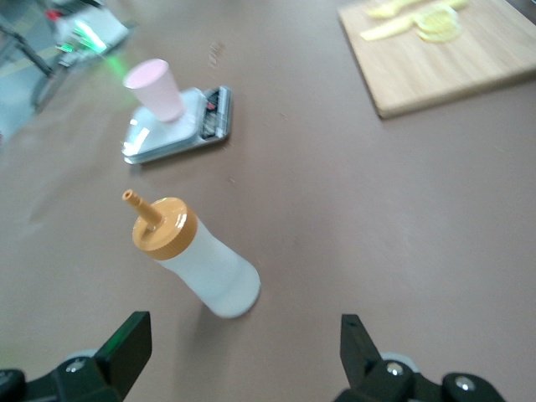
[request] Does the cup have a width larger than 4.9 centimeters? True or false?
[reply] true
[request] is the cup closer to the camera than the orange nozzle or farther? one word please
[reply] farther
[request] Going from the orange nozzle at (142, 207) to the bottle at (170, 234), what are the camera-frame left/right, up/down and forward/back distances?
[reply] 2.1 centimeters to the right, then 2.1 centimeters down, then 0.4 centimeters forward
[request] Tell me whether the orange nozzle needs to go down or up in the image to reach the scale at (152, 140).
[reply] up
[request] In comparison to the bottle, how is the scale at (152, 140) placed relative to the camera: farther or closer?
[reply] farther
[request] In which direction, left or right, would the cup need to slide to be horizontally centred in this wrist-camera image?
[reply] right
[request] quick one: in the image, would the orange nozzle go down or up to get to the cup?
[reply] up
